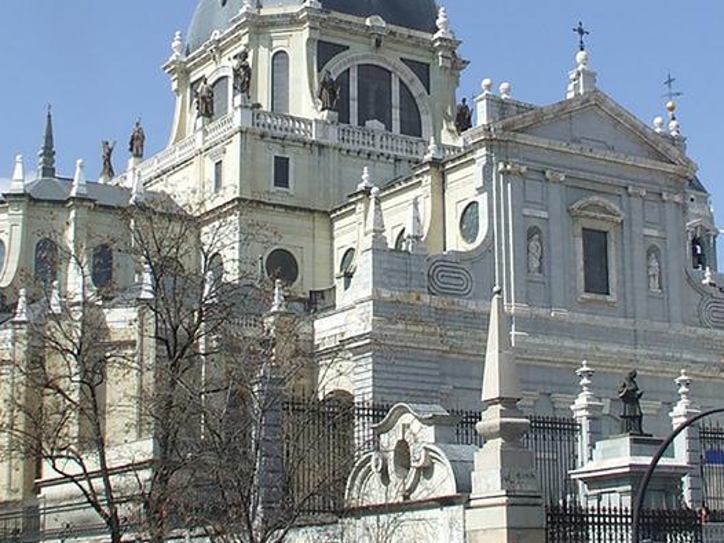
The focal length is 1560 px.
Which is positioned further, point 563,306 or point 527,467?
point 563,306

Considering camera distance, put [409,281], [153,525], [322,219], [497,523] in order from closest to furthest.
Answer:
1. [497,523]
2. [153,525]
3. [409,281]
4. [322,219]

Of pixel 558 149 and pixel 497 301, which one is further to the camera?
pixel 558 149

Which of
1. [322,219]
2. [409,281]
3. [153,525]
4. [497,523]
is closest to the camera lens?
[497,523]

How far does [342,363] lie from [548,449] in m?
18.3

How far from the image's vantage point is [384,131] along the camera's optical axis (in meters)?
68.2

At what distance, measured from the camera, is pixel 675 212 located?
200 ft

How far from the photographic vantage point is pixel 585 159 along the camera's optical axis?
58.8 m

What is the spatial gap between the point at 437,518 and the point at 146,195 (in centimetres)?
4348

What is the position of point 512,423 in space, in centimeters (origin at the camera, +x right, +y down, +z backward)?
(227, 229, -2353)

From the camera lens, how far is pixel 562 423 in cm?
3254

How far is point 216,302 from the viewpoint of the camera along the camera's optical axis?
102ft

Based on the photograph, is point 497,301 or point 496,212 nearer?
point 497,301

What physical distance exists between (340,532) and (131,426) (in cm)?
1158

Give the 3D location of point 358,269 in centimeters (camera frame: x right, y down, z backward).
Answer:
(-11, -7, -5310)

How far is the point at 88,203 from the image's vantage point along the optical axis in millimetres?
67521

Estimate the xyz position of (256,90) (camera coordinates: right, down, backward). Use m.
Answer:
(-4.59, -7.90, -68.24)

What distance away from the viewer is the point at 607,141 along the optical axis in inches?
2347

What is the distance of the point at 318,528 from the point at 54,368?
2281cm

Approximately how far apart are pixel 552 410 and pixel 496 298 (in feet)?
99.9

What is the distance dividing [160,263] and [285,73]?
39.4 meters

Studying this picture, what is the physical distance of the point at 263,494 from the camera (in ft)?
92.0

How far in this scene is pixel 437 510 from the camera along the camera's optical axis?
24.8 metres
